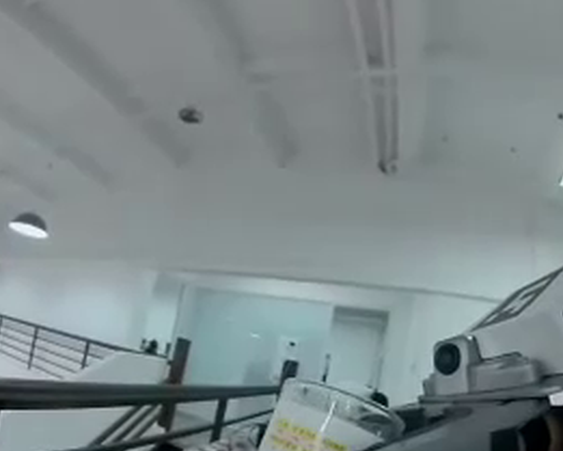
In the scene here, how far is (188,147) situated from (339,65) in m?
2.28

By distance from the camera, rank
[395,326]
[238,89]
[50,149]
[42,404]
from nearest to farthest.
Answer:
[42,404], [238,89], [50,149], [395,326]

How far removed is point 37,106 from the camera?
11.155 ft

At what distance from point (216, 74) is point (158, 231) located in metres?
2.31

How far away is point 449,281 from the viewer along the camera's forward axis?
333.6 cm

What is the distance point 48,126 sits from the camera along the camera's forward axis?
3715 mm

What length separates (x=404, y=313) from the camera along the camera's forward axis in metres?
4.83

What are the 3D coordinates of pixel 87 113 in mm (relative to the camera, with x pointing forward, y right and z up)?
(3612, -2274, 1514)

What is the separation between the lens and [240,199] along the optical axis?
14.283ft

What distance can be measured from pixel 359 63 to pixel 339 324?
387.2 centimetres

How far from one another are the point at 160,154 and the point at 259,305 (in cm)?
289.8

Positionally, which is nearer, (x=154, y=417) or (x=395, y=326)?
(x=154, y=417)

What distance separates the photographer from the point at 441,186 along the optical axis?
376.0 cm

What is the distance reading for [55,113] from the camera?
11.595ft

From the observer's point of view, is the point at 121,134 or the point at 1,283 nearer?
the point at 121,134

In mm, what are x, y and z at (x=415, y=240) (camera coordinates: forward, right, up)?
(3599, 1427, -124)

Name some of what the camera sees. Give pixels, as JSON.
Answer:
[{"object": "cup", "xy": [324, 430]}]

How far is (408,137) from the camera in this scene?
3361 mm
